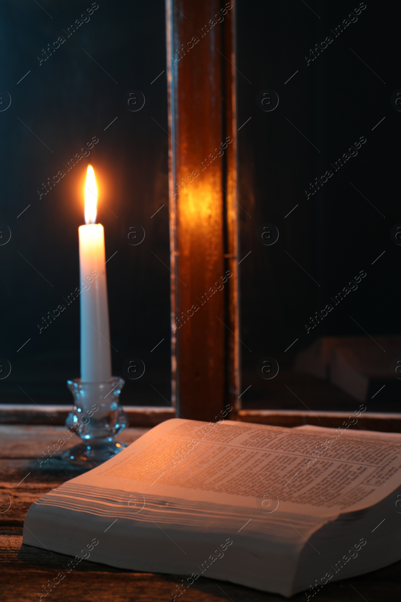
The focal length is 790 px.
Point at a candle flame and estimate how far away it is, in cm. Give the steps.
Position in the image: (91, 197)
Opposite edges: (90, 223), (91, 165)
Size in the image = √((91 − 90)² + (223 − 165)²) = 58 px
True size ≈ 4.3 cm
Depth = focal length × true size ÷ size in the image = 790 × 4.3 ÷ 58 = 58.6 cm
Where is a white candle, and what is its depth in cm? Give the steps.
Position in the image: (94, 293)
Opposite edges: (89, 167), (96, 381)
Size in the image = √((96 − 89)² + (381 − 167)²) = 214 px
True size ≈ 15.3 cm
Depth = focal length × true size ÷ size in the image = 790 × 15.3 ÷ 214 = 56.5 cm
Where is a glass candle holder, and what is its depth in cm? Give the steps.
Position in the image: (95, 421)
Opposite edges: (89, 468), (100, 382)
Size in the image = √((100 − 89)² + (468 − 382)²) = 87 px
True size ≈ 6.2 cm
Depth = focal length × true size ÷ size in the image = 790 × 6.2 ÷ 87 = 56.3 cm
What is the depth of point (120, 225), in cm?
70.5
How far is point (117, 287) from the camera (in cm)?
71.2
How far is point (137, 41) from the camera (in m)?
0.692
